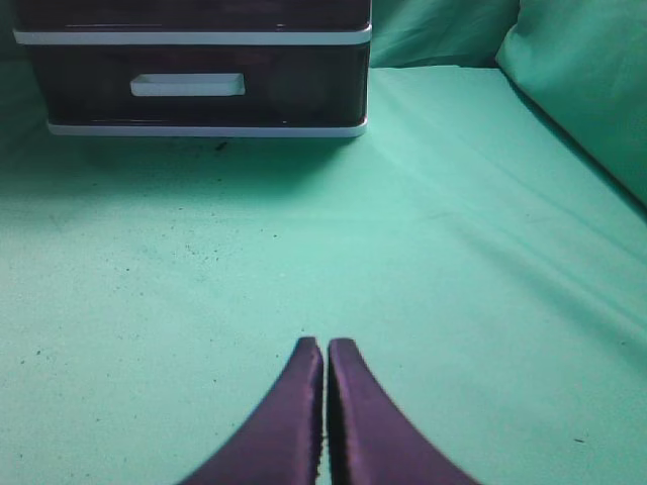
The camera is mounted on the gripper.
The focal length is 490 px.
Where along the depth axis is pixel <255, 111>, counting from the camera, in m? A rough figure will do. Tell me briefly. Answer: Measured from the camera, pixel <255, 111> is 0.48 m away.
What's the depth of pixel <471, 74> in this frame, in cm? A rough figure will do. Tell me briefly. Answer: Pixel <471, 74> sits 62 cm from the camera.
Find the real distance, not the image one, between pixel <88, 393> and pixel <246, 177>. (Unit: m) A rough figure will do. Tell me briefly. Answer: From pixel <88, 393> to pixel <246, 177> it is 0.22 m.
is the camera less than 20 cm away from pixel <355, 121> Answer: no
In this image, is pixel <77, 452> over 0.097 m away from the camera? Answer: yes
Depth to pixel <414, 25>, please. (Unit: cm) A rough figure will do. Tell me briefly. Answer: Relative to the camera, pixel <414, 25> sits at a depth of 64 cm.
